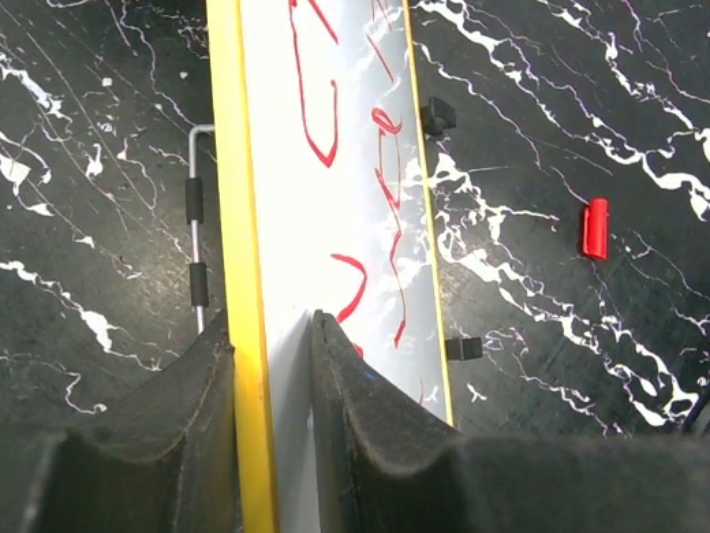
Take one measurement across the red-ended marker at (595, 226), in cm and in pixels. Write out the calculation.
Real span ~ 4.1 cm
Edges: (594, 257), (596, 198)
Span in pixels = sqrt((596 - 594)**2 + (257 - 198)**2) = 59 px
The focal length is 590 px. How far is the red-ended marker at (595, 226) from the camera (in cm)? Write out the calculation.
Depth = focal length * real span / span in pixels = 590 * 4.1 / 59 = 41.0 cm
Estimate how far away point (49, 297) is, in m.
0.357
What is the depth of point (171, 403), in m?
0.086
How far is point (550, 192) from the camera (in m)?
0.411
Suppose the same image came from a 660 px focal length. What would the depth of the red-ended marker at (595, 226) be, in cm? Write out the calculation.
Depth = focal length * real span / span in pixels = 660 * 4.1 / 59 = 45.9 cm
